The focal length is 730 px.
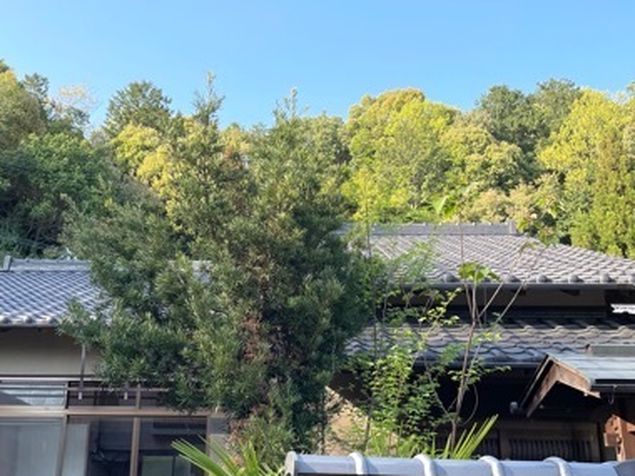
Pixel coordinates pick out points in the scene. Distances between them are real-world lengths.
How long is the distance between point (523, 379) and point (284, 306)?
3666 mm

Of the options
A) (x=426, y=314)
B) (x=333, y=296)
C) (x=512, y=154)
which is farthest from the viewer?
(x=512, y=154)

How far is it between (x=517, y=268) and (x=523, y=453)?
8.78ft

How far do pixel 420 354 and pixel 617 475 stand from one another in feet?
10.3

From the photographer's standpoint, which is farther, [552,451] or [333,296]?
[552,451]

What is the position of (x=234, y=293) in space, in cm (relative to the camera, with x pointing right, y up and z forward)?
(-60, -40, 523)

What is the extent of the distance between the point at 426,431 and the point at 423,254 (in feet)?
5.09

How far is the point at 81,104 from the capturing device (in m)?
34.0

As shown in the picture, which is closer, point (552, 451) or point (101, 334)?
point (101, 334)

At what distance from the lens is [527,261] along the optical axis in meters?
10.3

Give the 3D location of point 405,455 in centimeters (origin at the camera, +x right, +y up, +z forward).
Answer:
(57, -142, 479)

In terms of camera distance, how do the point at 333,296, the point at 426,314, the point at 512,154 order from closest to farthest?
the point at 333,296 → the point at 426,314 → the point at 512,154

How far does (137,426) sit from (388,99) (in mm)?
34453

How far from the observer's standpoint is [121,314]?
17.9 feet

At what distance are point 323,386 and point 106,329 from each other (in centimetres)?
172

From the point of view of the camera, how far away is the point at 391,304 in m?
7.52

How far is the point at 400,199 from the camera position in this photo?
24.8 feet

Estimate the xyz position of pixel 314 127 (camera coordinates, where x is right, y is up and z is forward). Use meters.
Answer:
(-0.03, 0.97, 6.43)

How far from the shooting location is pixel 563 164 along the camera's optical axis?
33.1m

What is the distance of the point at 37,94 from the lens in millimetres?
30067

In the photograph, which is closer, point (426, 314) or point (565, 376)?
point (565, 376)

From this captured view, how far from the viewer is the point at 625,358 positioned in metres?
5.83

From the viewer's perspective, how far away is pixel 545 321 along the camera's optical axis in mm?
9177
